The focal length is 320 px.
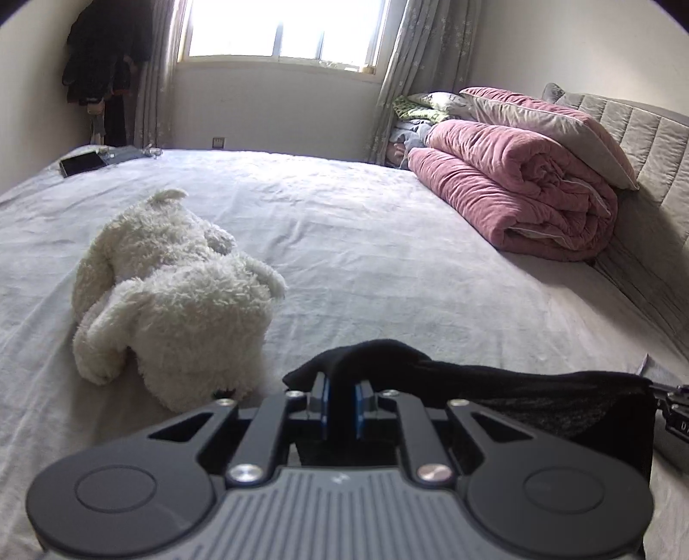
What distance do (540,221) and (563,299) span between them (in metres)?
0.24

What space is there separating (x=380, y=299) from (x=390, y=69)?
192.5 cm

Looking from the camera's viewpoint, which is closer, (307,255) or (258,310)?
(258,310)

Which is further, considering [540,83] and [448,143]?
[540,83]

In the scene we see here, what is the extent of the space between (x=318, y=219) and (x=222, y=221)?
7.54 inches

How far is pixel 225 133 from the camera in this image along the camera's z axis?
1898mm

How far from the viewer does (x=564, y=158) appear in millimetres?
623

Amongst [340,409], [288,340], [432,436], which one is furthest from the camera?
[288,340]

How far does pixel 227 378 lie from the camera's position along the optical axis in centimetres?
24.7

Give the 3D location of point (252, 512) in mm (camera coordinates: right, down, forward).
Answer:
(-16, 38, 48)

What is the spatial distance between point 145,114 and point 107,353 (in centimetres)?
215.5

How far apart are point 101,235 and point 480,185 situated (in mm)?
827

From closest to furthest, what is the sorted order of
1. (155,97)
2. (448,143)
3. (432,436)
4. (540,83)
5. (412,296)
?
(432,436), (412,296), (448,143), (540,83), (155,97)

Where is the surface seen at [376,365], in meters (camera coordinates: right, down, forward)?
(0.018, 0.030, 0.152)

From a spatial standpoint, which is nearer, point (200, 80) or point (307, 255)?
point (307, 255)

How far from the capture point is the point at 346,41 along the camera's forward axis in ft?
5.67

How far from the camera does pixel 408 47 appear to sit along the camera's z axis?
60.50 inches

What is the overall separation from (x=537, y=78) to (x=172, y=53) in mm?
2207

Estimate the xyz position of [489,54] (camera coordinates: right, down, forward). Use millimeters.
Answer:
(1002, -1665, 1488)

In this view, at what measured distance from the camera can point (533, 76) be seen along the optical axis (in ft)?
3.83

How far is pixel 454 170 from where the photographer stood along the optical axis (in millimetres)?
854

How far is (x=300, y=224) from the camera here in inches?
23.38

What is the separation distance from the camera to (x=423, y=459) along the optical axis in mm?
64
